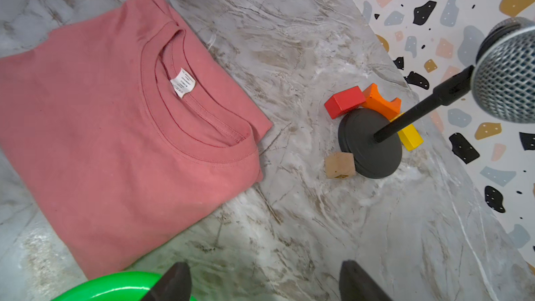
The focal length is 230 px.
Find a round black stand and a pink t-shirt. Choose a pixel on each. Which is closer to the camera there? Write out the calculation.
Round black stand: at (369, 142), depth: about 34.9 cm
Pink t-shirt: at (105, 136), depth: about 26.4 cm
Compare the depths: 26.4 < 34.9
Answer: pink t-shirt
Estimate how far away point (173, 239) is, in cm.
24.9
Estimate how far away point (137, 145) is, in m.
0.272
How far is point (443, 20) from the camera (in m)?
0.402
